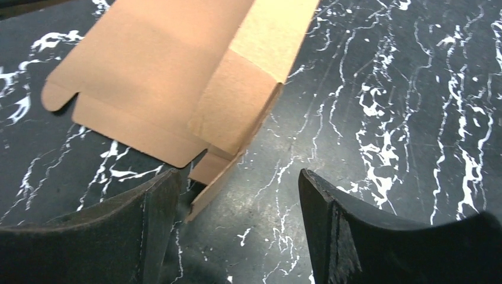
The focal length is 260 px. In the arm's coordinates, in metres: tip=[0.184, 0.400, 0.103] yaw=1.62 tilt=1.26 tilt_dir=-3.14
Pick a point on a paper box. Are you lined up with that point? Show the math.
Paper box: at (177, 89)
Where the gripper would land, going straight down: (229, 200)
Gap right in the picture ≈ -0.053 m
Gap up in the picture ≈ 0.109 m
Picture right, in the arm's axes = (cos(yaw), sin(yaw)) = (cos(1.62), sin(1.62)) = (-0.049, 0.999)
Picture up, in the arm's axes = (-sin(yaw), cos(yaw)) = (-0.999, -0.049)
Move = gap right × picture right + gap up × picture up = -0.053 × (-0.049, 0.999) + 0.109 × (-0.999, -0.049) = (-0.106, -0.058) m
Goal = tip + move = (0.184, 0.400) + (-0.106, -0.058) = (0.078, 0.342) m
Distance to move = √((-0.106)² + (-0.058)²) = 0.121 m
Lined up (within 0.02 m)? 0.121 ≥ 0.02, so no
